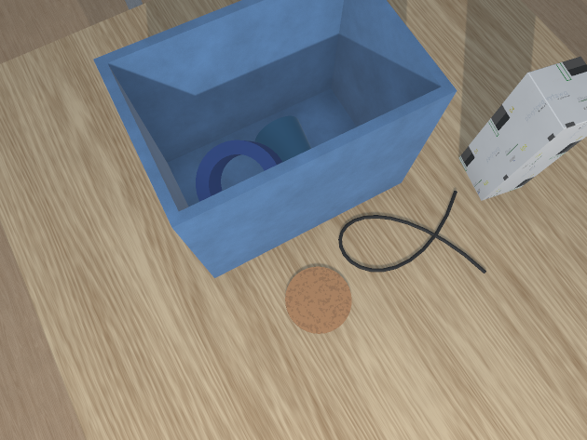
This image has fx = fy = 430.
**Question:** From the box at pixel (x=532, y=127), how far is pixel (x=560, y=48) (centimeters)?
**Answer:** About 34.8 cm, straight-line.

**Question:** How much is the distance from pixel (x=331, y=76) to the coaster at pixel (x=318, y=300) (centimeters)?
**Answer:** My estimate is 33.4 cm.

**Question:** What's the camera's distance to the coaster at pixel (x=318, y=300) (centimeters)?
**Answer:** The camera is 56.2 cm from the coaster at pixel (x=318, y=300).

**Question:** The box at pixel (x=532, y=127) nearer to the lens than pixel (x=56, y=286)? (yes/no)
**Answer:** yes

